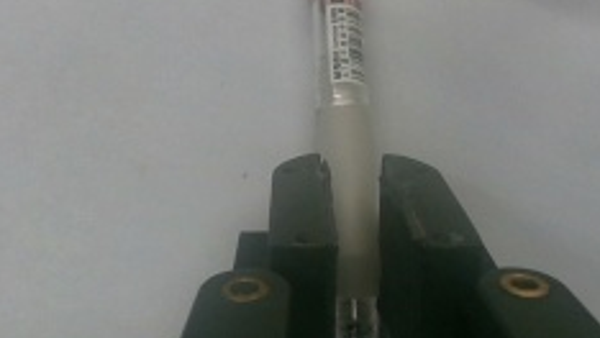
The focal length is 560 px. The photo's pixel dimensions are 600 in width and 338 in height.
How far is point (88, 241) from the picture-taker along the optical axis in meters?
0.11

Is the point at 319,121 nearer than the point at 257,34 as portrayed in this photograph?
Yes

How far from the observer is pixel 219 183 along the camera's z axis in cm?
11.9

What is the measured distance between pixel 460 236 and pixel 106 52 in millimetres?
97

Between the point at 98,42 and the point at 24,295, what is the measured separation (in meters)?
0.06

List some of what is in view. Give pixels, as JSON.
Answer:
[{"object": "clear pen", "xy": [342, 42]}]

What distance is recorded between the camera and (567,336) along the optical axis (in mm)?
63

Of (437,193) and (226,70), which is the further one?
(226,70)

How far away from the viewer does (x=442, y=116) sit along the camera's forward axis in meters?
0.13

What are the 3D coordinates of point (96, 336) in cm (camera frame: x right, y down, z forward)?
(-3.9, 3.2, 10.4)

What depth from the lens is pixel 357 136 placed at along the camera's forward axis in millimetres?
105

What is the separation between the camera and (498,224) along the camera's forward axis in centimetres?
11.3

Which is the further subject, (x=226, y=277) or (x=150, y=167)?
(x=150, y=167)

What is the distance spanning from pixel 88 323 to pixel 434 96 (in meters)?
0.09

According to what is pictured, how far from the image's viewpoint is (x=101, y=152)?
0.12 meters

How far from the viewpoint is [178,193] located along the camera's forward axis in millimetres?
118

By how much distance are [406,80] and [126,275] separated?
7.5 centimetres

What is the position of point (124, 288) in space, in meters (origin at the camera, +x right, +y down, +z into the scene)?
(-0.035, 0.024, 0.109)
